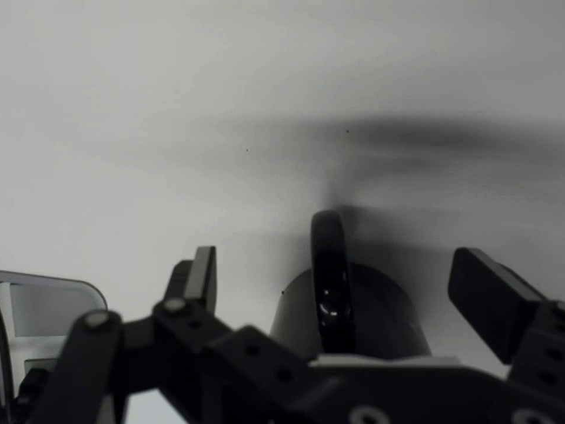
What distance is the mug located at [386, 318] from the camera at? Close to 20.3 centimetres.
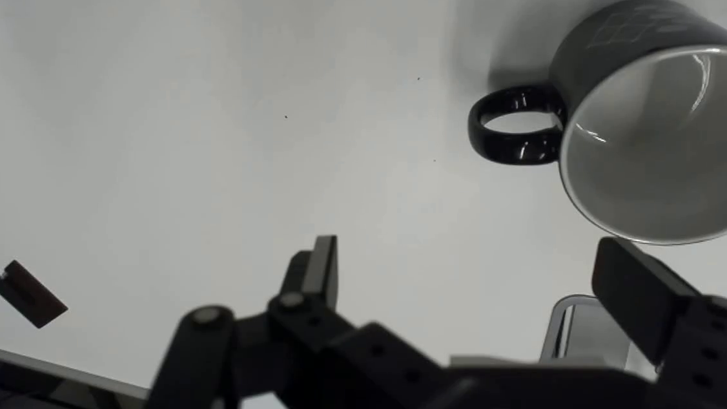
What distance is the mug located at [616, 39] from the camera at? Close to 19.3 centimetres.
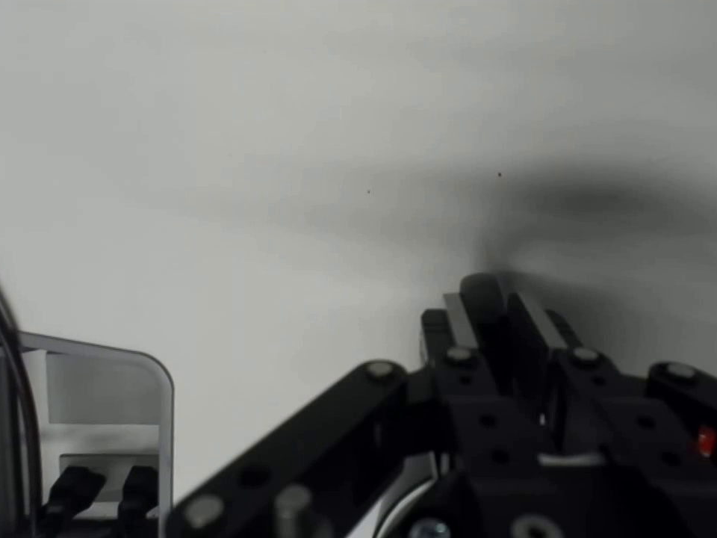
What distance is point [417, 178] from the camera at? Close to 23.9 centimetres.
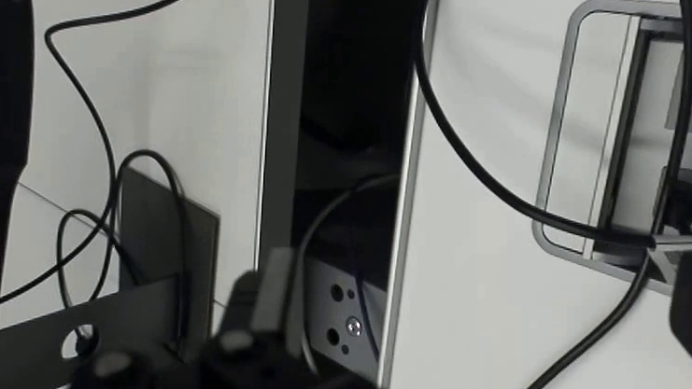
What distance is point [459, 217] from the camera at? Close to 50.5 centimetres.
